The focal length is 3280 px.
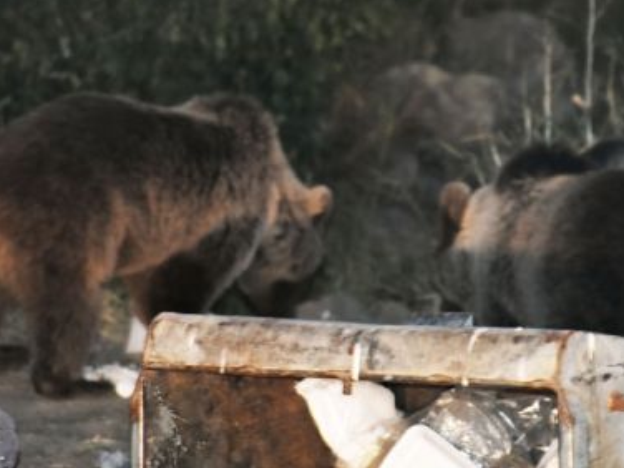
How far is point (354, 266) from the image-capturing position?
75.6 ft

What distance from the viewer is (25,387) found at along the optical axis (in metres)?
15.5

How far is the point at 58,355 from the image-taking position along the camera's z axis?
14.7 m

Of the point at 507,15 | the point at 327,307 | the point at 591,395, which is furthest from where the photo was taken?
the point at 507,15

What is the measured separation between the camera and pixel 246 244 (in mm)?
17865

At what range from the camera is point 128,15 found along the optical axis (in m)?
22.9

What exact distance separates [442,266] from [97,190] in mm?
4530

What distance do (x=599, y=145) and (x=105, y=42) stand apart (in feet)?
17.2

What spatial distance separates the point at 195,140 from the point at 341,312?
4.30m

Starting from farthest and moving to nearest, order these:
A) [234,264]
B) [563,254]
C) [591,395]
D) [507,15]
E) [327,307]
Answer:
[507,15], [327,307], [234,264], [563,254], [591,395]

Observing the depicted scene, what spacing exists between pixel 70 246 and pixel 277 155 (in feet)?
13.7

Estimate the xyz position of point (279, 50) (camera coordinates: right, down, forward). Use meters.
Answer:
(-0.24, -1.37, 24.51)

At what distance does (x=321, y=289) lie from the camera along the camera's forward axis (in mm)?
22180

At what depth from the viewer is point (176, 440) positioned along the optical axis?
11.0 metres

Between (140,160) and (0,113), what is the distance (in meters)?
5.80

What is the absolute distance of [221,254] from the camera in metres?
17.6

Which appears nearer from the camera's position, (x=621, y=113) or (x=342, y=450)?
(x=342, y=450)

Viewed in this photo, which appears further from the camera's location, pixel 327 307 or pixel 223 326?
pixel 327 307

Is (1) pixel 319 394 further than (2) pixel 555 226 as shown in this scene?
No

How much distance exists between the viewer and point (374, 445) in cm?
1104

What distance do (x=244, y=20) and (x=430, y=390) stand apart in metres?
12.2

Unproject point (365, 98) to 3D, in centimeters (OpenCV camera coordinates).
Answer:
(48, -120, 2896)

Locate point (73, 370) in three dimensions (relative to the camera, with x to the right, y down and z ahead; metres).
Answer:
(-1.08, 0.62, 14.92)
